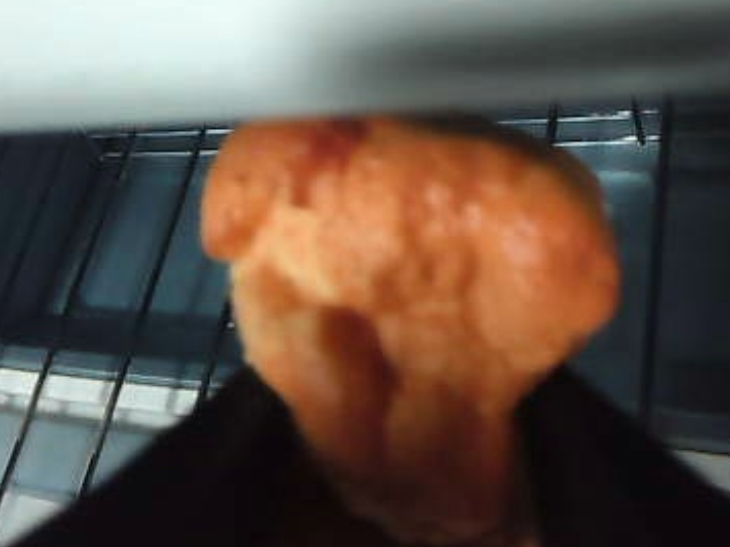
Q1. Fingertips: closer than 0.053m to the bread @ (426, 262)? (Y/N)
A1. Y

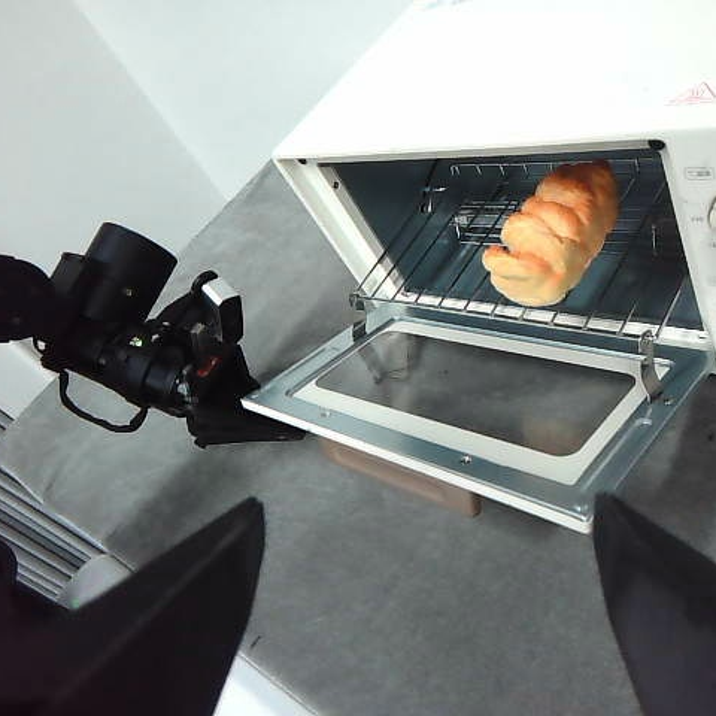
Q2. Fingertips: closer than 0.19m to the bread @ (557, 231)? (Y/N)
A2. N

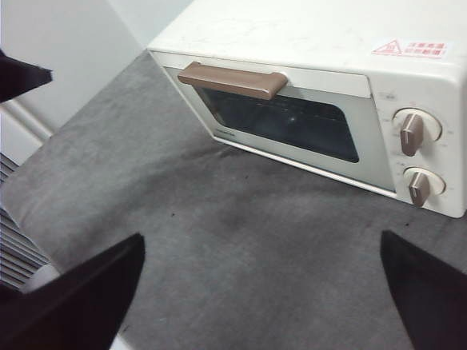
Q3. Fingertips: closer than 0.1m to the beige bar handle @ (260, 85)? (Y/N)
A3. N

